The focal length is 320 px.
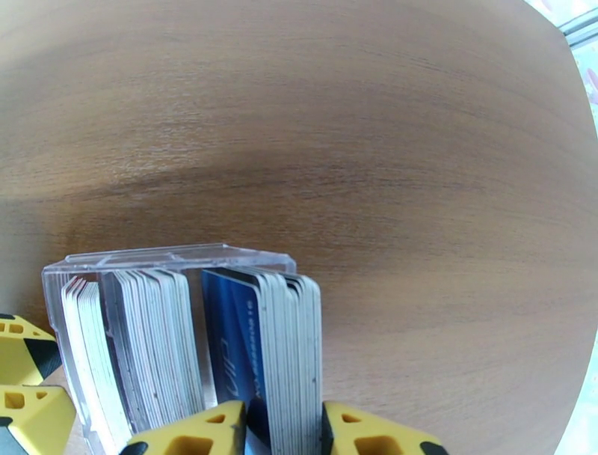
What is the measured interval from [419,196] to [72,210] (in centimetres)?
19.7

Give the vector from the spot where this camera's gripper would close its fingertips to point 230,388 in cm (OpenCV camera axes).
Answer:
(-2.3, -0.2, 0.5)

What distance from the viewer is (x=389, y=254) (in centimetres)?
16.7

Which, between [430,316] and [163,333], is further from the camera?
[430,316]

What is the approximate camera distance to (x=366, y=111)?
162mm

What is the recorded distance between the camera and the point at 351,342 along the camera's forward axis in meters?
0.17

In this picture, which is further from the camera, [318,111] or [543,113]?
[543,113]

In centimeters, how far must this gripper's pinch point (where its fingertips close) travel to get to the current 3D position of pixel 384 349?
9.5

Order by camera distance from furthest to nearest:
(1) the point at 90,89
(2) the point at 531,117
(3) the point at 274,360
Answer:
(2) the point at 531,117, (1) the point at 90,89, (3) the point at 274,360

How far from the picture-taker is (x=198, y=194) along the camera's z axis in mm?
151

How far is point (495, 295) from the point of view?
18.1 centimetres

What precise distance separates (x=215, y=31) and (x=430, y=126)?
0.463ft

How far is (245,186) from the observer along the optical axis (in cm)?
15.4

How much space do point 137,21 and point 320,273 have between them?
0.633ft

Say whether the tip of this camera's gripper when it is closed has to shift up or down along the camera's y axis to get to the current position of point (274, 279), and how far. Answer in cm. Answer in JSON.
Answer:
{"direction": "up", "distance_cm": 4.1}

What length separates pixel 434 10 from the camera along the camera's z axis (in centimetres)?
16.7

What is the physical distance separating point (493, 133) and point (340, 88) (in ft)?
0.39

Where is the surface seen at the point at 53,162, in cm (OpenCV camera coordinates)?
(-14.0, -4.9, 13.5)

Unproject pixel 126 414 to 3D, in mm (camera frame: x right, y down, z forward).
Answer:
(-58, 58, 84)

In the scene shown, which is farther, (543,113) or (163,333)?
(543,113)

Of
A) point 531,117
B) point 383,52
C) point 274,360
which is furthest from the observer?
point 531,117

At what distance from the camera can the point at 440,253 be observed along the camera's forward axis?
0.565 ft

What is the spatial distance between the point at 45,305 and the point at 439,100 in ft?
0.91

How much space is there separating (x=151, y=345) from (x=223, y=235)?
0.259ft

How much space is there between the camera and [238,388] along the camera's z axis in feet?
0.29

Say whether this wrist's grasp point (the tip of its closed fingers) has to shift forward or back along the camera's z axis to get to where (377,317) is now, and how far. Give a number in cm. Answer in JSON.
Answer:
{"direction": "forward", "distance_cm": 7.8}

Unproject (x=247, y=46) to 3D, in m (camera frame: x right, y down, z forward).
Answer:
(-0.027, -0.113, 0.149)
